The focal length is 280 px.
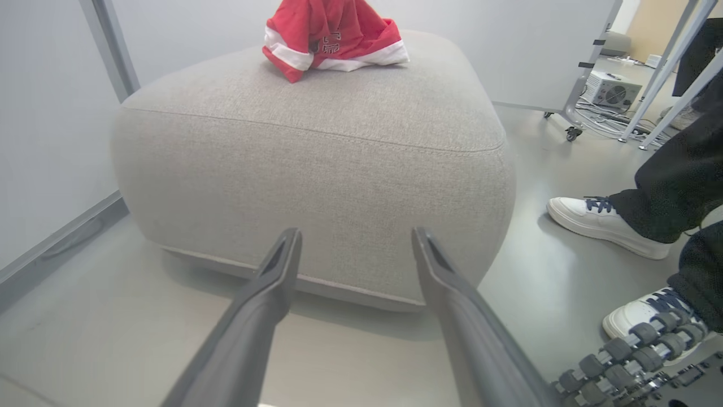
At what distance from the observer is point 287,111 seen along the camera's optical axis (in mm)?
299

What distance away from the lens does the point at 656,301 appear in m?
0.429

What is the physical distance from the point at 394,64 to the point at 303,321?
1.381 feet

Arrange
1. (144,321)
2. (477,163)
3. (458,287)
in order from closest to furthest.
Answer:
1. (458,287)
2. (477,163)
3. (144,321)

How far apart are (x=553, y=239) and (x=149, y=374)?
79.7cm

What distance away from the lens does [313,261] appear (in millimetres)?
352

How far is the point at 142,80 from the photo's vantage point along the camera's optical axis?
24.22 inches

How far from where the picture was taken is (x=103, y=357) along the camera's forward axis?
0.375 m

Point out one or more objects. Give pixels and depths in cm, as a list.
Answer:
- pale wall [50, 141]: 45.9 cm
- white box [613, 87]: 144.7 cm
- seat [317, 169]: 28.8 cm

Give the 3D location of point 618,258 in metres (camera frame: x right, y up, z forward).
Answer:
(0.579, -0.140, 0.599)

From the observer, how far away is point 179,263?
521mm

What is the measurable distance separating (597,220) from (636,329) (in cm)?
46.0

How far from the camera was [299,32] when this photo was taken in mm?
308

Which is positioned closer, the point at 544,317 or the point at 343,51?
the point at 343,51

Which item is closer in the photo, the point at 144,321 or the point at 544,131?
the point at 144,321

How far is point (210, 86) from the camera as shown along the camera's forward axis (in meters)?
0.335

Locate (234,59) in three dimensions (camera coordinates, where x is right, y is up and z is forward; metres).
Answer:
(-0.195, 0.213, 0.427)

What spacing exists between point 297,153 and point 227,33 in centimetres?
82.0
